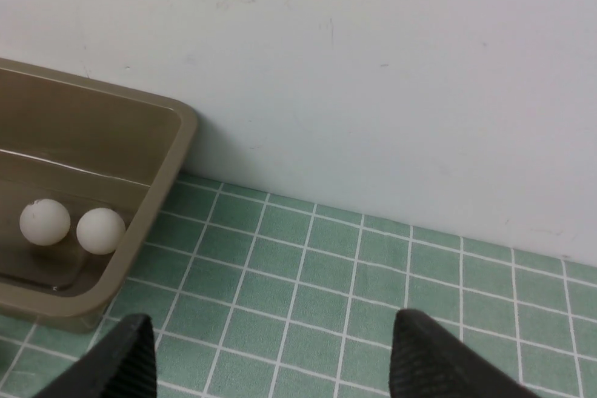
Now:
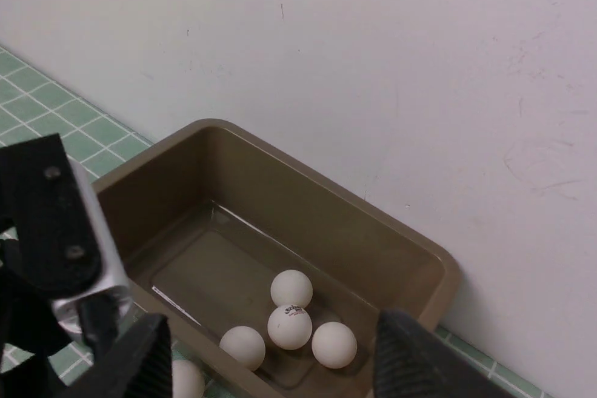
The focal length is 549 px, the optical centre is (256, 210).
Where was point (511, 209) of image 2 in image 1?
[210, 35]
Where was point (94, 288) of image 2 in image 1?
moved
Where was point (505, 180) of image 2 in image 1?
[191, 6]
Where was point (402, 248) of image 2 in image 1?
[139, 114]
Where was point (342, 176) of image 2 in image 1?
[56, 60]
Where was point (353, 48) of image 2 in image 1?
out of view
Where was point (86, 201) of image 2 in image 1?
moved
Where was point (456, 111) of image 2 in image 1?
out of view
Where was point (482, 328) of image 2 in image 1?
[246, 167]
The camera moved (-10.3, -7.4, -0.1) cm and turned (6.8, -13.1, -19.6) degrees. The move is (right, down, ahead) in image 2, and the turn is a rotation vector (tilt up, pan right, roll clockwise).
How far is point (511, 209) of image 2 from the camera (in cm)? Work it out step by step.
Same point in image 1: (210, 35)
Lens distortion: small
Without the rotation = (210, 35) rotated by (-6.8, 13.1, 19.6) degrees = (383, 117)
Parallax in x = 383 - 511 = -128 px
Pixels from centre = 383 - 256 = 127 px
Depth = (focal length * move right - pixels from centre * move ahead) / parallax = (549 * (-10.3) - 127 * (-0.1)) / (-128) = (-5654.7 - (-12.7)) / (-128) = -5642 / (-128) = 44.1 cm
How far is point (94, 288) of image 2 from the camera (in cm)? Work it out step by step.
Same point in image 1: it moved, so can't triangulate
Depth: about 19.9 cm
